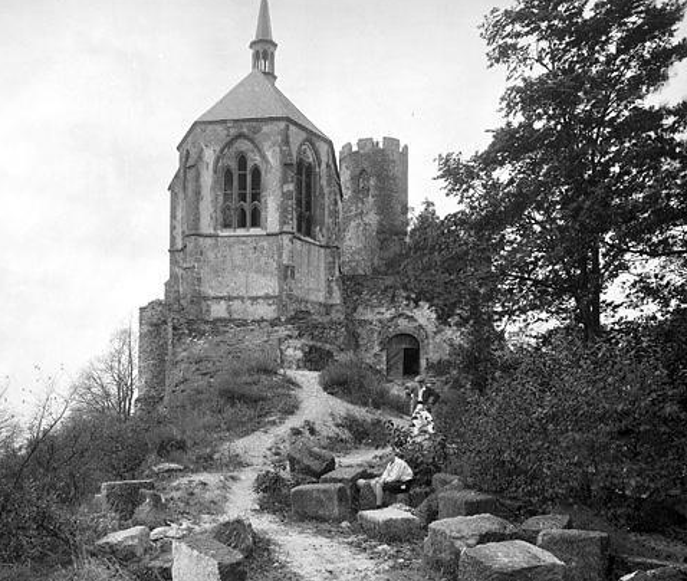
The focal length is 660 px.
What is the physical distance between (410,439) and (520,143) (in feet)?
20.6

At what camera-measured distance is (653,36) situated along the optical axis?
41.7 feet

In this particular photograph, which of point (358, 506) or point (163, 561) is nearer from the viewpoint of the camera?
point (163, 561)

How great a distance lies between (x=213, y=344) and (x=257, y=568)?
18.0 metres

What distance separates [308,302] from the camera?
1086 inches

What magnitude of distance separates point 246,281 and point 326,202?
541 cm

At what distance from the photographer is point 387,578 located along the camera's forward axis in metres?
7.14

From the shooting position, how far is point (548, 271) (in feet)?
42.4

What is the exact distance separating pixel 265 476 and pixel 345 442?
5556 mm

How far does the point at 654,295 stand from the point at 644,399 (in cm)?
452

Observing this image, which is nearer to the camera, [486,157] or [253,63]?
[486,157]

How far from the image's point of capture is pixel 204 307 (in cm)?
2670

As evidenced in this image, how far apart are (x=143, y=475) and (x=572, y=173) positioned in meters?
9.78

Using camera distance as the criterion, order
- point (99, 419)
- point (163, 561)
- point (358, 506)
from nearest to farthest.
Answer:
point (163, 561)
point (358, 506)
point (99, 419)

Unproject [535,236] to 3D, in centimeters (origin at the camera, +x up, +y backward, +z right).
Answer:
(101, -1245, 358)

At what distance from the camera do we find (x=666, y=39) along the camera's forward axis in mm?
12677

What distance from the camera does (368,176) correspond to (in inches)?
1668

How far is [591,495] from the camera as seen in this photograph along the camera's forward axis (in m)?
8.85

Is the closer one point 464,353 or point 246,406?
point 464,353

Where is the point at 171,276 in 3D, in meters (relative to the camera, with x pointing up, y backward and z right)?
(0.58, -27.98, -7.25)

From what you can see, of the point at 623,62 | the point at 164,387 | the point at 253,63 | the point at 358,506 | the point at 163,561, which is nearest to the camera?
the point at 163,561

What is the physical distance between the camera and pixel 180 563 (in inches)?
248

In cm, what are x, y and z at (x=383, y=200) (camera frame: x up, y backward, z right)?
(569, -4211, 249)
